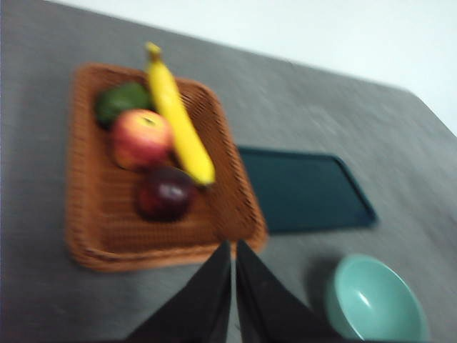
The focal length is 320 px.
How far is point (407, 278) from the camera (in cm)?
49.9
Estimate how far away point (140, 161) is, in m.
0.375
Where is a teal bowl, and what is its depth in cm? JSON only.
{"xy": [370, 304], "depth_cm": 42.3}
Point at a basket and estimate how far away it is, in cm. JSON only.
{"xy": [110, 239], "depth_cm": 33.5}
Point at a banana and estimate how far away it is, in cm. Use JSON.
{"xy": [194, 158], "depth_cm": 40.1}
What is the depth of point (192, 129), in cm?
43.2
